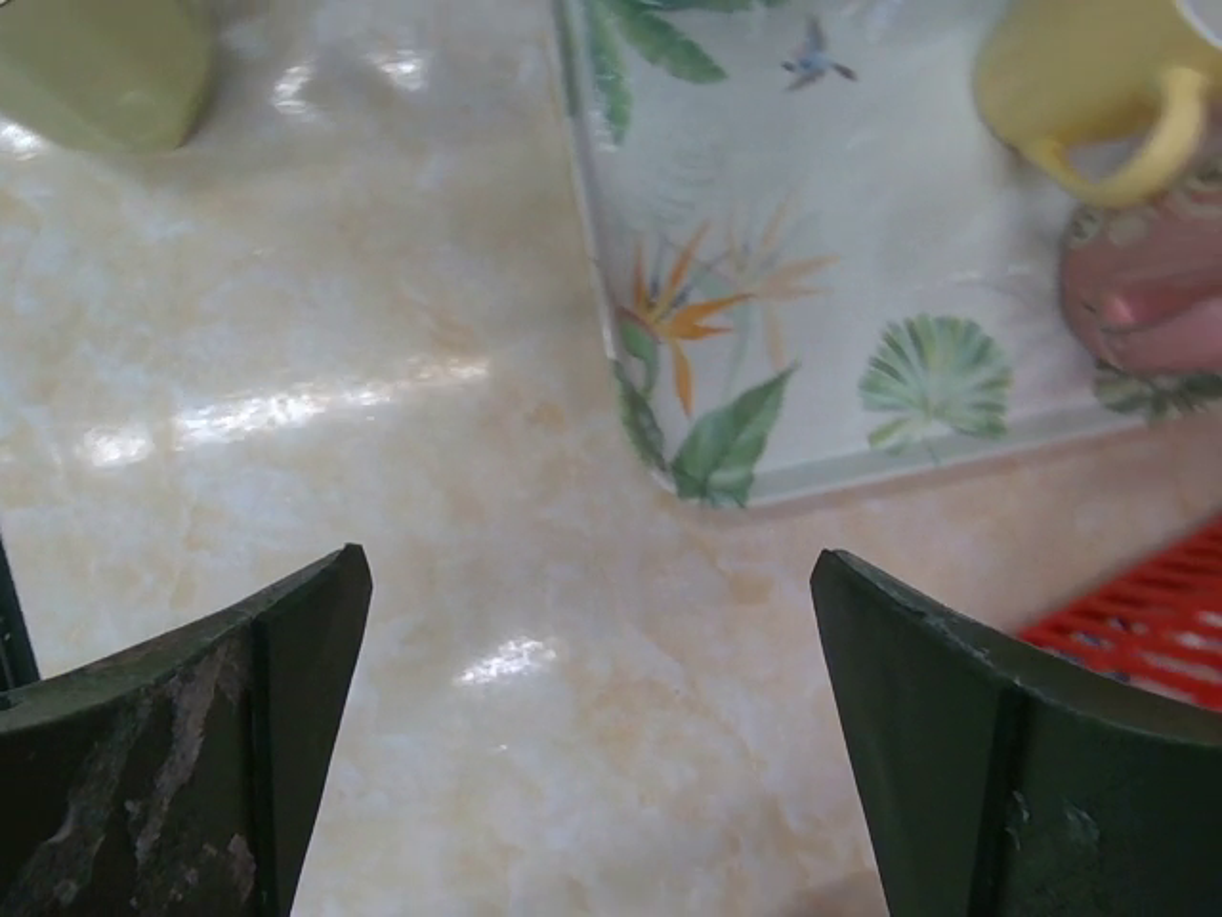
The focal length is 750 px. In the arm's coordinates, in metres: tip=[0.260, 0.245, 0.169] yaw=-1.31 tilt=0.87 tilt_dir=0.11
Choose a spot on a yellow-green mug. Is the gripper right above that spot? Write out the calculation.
Yellow-green mug: at (1072, 71)
Going straight down, the gripper lands at: (530, 506)
Error right in the picture ≈ 0.181 m
Error up in the picture ≈ 0.156 m
Picture right, in the arm's axes = (cos(yaw), sin(yaw)) = (cos(-1.31), sin(-1.31)) = (0.258, -0.966)
Picture up, in the arm's axes = (-sin(yaw), cos(yaw)) = (0.966, 0.258)
Move = error right × picture right + error up × picture up = 0.181 × (0.258, -0.966) + 0.156 × (0.966, 0.258) = (0.197, -0.135) m
Target = tip + move = (0.260, 0.245) + (0.197, -0.135) = (0.457, 0.110) m
Distance to move = √(0.197² + (-0.135)²) = 0.239 m
Lined up (within 0.02 m)? 0.239 ≥ 0.02, so no
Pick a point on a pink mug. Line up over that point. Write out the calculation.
Pink mug: at (1138, 266)
Going straight down, the gripper lands at: (530, 506)
Error right in the picture ≈ 0.225 m
Error up in the picture ≈ 0.093 m
Picture right, in the arm's axes = (cos(yaw), sin(yaw)) = (cos(-1.31), sin(-1.31)) = (0.258, -0.966)
Picture up, in the arm's axes = (-sin(yaw), cos(yaw)) = (0.966, 0.258)
Move = error right × picture right + error up × picture up = 0.225 × (0.258, -0.966) + 0.093 × (0.966, 0.258) = (0.148, -0.193) m
Target = tip + move = (0.260, 0.245) + (0.148, -0.193) = (0.408, 0.052) m
Distance to move = √(0.148² + (-0.193)²) = 0.243 m
Lined up before moving (within 0.02 m)? 0.243 ≥ 0.02, so no
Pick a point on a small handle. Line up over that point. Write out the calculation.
Small handle: at (1173, 142)
Going straight down, the gripper lands at: (530, 506)
Error right in the picture ≈ 0.189 m
Error up in the picture ≈ 0.119 m
Picture right, in the arm's axes = (cos(yaw), sin(yaw)) = (cos(-1.31), sin(-1.31)) = (0.258, -0.966)
Picture up, in the arm's axes = (-sin(yaw), cos(yaw)) = (0.966, 0.258)
Move = error right × picture right + error up × picture up = 0.189 × (0.258, -0.966) + 0.119 × (0.966, 0.258) = (0.164, -0.152) m
Target = tip + move = (0.260, 0.245) + (0.164, -0.152) = (0.424, 0.093) m
Distance to move = √(0.164² + (-0.152)²) = 0.224 m
Lined up before moving (within 0.02 m)? 0.224 ≥ 0.02, so no
